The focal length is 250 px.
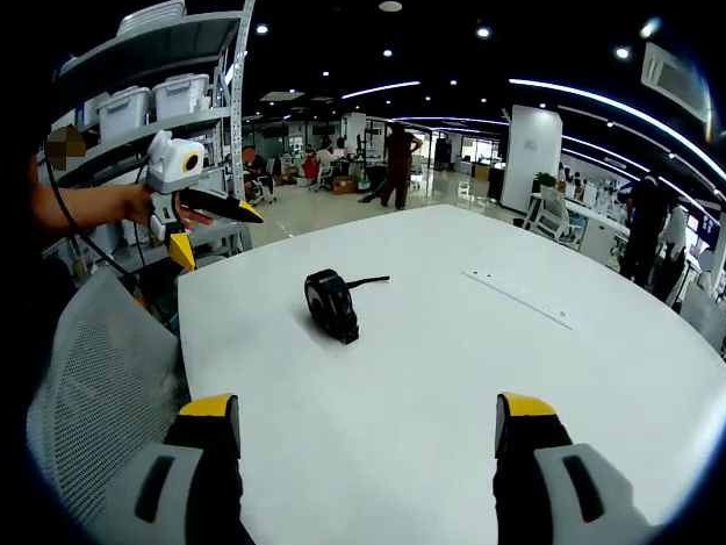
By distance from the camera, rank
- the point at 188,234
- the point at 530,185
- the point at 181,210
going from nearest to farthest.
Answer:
the point at 181,210 < the point at 188,234 < the point at 530,185

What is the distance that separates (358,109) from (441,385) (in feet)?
23.181

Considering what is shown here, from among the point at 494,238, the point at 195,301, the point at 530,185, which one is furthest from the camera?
the point at 530,185

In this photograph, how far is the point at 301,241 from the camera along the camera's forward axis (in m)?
0.688

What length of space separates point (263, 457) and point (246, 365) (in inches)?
5.50

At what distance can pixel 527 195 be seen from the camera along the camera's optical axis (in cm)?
429.0

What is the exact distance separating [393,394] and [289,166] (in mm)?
6223

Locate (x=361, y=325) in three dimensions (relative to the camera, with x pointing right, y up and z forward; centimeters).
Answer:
(-0.2, -8.3, 37.8)

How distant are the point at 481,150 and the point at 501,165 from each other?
65.6cm

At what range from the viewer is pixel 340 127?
570.2cm

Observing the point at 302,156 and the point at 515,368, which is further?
the point at 302,156

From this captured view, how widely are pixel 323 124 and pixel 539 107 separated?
537.6 cm

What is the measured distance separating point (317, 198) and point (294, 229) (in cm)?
178.0

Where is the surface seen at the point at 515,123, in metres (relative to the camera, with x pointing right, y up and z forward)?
(3.344, 3.377, 3.955)

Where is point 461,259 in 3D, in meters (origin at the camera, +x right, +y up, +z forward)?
(0.252, 0.034, 0.593)

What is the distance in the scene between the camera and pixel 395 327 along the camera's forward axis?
0.373 metres

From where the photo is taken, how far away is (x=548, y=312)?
391 mm

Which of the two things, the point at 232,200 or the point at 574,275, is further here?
the point at 574,275

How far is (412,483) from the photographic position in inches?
6.51

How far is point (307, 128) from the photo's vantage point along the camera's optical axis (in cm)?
551.7

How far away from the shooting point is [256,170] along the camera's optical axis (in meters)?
4.047

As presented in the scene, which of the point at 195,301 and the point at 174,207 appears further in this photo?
the point at 195,301

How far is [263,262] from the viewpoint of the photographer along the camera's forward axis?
0.576 metres
